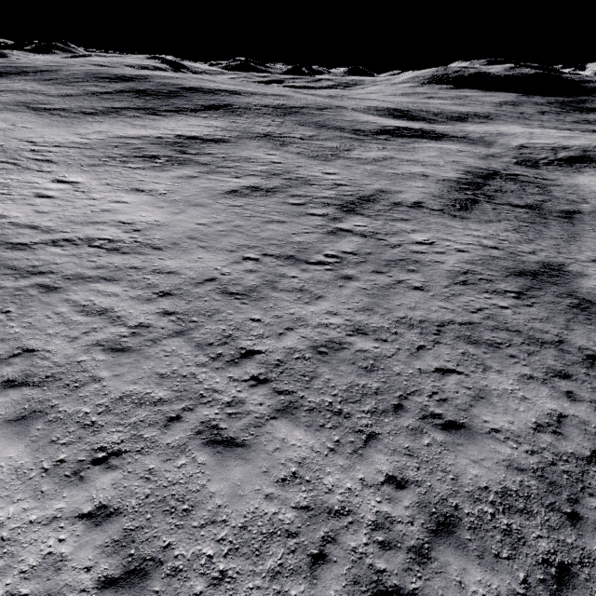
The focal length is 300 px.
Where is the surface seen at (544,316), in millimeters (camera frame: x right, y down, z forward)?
(10293, 759, 12453)

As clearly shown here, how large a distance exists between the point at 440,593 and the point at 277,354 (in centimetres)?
612

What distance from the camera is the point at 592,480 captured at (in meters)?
7.26

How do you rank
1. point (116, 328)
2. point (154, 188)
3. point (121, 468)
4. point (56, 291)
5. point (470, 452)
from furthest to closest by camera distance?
1. point (154, 188)
2. point (56, 291)
3. point (116, 328)
4. point (470, 452)
5. point (121, 468)

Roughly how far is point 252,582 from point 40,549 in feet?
11.6

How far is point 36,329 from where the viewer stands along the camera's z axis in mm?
8570

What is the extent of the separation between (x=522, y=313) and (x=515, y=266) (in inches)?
174

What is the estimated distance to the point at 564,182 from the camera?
1168 inches

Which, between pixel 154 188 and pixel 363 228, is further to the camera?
pixel 154 188

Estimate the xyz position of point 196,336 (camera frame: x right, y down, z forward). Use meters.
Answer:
(-3.18, 1.21, 9.37)

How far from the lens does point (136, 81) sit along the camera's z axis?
6247 centimetres

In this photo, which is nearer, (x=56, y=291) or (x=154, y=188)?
(x=56, y=291)

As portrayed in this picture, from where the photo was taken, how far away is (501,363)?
10.1 meters

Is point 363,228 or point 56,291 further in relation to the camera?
point 363,228

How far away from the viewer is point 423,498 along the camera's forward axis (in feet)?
21.3

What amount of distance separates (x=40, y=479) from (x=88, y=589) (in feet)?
7.23

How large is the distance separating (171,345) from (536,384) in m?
11.5

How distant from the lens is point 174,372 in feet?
26.7

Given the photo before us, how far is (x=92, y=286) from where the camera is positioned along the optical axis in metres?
10.6

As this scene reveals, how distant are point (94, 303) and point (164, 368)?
3.94 meters

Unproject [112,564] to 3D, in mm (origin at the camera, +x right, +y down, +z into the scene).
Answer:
(-3068, 4407, 4922)

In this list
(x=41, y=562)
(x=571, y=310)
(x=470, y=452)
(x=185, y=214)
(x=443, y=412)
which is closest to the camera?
(x=41, y=562)

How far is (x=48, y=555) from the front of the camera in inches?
191
